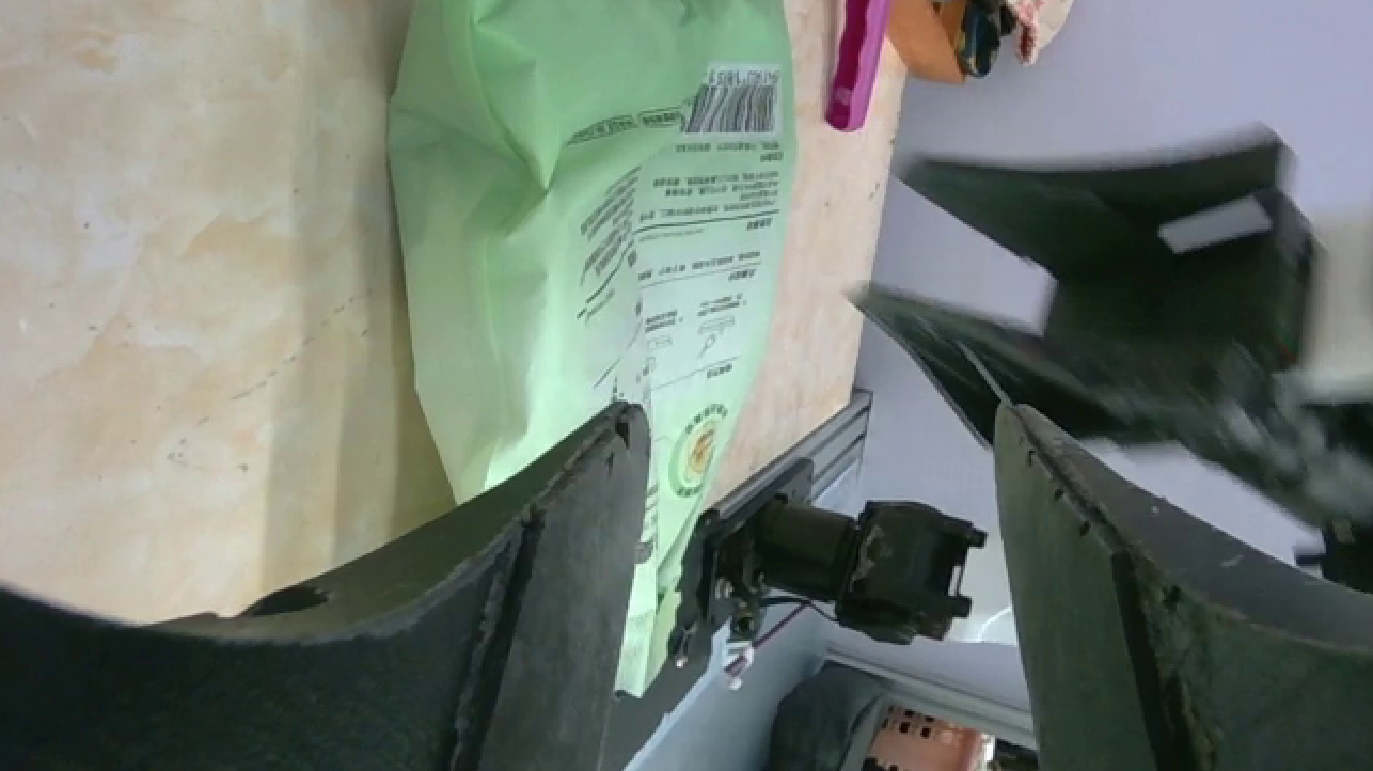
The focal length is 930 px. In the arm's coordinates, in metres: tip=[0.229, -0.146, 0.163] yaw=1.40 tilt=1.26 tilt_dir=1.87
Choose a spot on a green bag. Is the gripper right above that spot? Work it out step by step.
Green bag: at (594, 82)
Going straight down, the gripper lands at: (138, 292)
Offset right in the image ~ 0.099 m
Offset up in the image ~ 0.031 m
Image right, in the arm's axes = (cos(yaw), sin(yaw)) = (cos(1.40), sin(1.40)) = (0.170, 0.985)
Image up, in the arm's axes = (-sin(yaw), cos(yaw)) = (-0.985, 0.170)
Move = offset right * image right + offset up * image up = 0.099 * (0.170, 0.985) + 0.031 * (-0.985, 0.170) = (-0.014, 0.103) m
Goal = tip + move = (0.229, -0.146) + (-0.014, 0.103) = (0.215, -0.043) m
Length of the move = sqrt((-0.014)**2 + 0.103**2) = 0.104 m
Lined up (within 0.02 m)? 0.104 >= 0.02, so no
